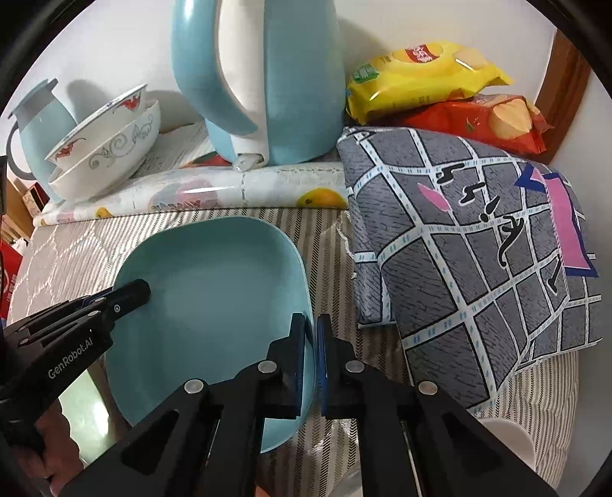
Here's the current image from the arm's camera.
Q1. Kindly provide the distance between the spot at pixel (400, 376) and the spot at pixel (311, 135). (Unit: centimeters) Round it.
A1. 20 cm.

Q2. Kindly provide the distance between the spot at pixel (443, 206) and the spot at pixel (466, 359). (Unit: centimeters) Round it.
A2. 9 cm.

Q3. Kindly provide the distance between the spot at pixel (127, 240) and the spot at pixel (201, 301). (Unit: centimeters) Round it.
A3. 12 cm.

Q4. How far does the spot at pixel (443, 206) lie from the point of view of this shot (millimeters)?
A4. 122 mm.

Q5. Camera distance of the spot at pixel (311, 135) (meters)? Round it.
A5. 0.18 m.

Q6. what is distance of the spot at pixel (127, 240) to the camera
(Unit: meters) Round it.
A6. 0.19 m.

